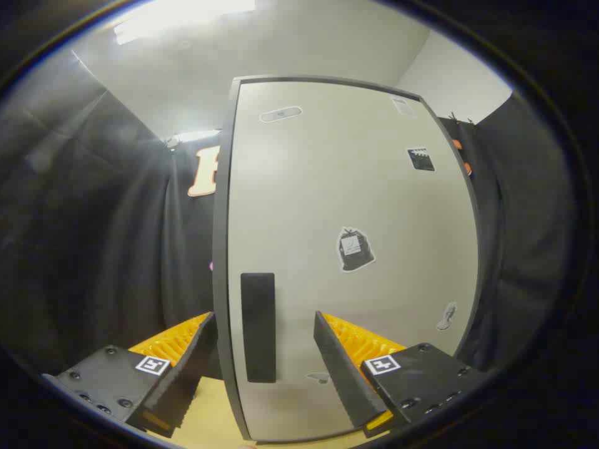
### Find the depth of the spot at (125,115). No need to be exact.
46 centimetres

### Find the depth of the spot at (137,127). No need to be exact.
55 centimetres

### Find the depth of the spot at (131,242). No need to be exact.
59 centimetres

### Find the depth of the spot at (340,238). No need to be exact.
20 centimetres

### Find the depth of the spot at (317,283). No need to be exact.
18 centimetres

